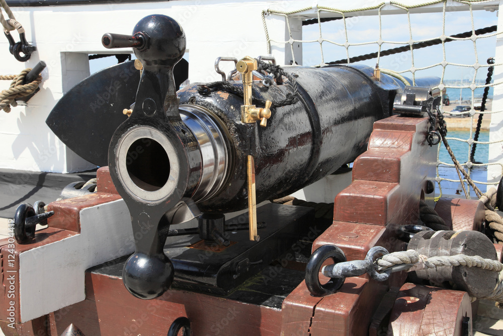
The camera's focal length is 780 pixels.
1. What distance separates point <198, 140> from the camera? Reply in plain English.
Along the camera's viewing axis, point <198, 140> is 7.4 ft out.
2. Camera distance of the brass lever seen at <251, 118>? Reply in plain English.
Looking through the camera, the brass lever seen at <251, 118> is about 7.7 ft away.
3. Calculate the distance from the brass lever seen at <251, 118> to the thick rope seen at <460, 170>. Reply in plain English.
In the real scene, the brass lever seen at <251, 118> and the thick rope seen at <460, 170> are separated by 5.5 ft, point to point.
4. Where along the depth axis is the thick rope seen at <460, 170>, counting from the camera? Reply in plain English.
The z-distance from the camera to the thick rope seen at <460, 170> is 12.1 ft.
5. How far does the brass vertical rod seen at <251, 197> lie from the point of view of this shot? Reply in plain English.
From where the picture was taken, the brass vertical rod seen at <251, 197> is about 7.8 ft away.
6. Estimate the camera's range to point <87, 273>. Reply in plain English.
Point <87, 273> lies at roughly 9.5 ft from the camera.
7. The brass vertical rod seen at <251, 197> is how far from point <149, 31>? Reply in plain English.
The estimated distance from the brass vertical rod seen at <251, 197> to point <149, 31> is 1.9 ft.
